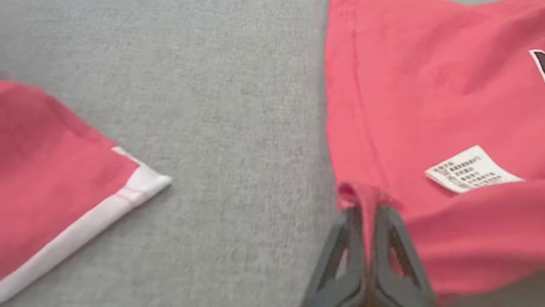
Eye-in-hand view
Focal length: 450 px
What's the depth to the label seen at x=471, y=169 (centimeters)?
17.4 centimeters

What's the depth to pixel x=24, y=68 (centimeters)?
24.3 centimeters

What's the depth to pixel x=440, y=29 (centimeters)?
26.0 centimeters

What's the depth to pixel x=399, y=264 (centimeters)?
8.4 centimeters

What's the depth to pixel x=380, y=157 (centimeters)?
17.6 centimeters

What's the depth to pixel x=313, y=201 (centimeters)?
18.2 centimeters

